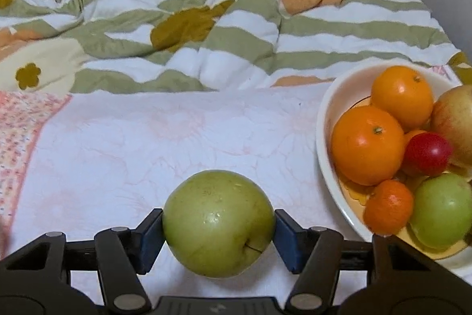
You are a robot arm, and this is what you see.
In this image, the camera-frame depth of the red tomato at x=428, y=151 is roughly 16.5 cm.
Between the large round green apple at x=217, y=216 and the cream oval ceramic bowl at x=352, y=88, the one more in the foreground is the large round green apple.
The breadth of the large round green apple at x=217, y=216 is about 4.6 cm.
